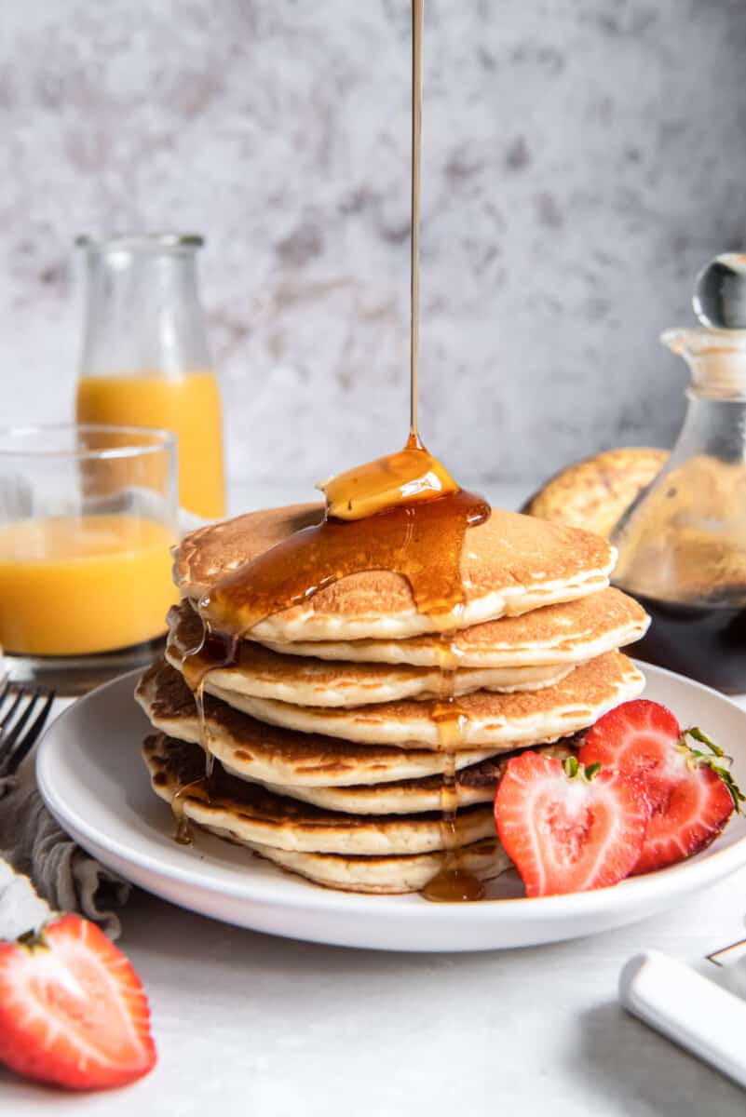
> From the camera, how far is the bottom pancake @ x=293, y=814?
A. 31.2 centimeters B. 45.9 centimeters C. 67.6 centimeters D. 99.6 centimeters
B
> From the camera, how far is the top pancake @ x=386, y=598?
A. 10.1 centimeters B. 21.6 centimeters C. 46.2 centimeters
C
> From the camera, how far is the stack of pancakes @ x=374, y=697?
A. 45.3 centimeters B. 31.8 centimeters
A
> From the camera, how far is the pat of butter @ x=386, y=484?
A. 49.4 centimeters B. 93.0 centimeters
A
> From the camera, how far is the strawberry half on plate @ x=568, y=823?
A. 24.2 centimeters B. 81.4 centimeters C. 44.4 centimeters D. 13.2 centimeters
C
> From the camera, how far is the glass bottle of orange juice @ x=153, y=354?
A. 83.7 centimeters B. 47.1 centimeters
A
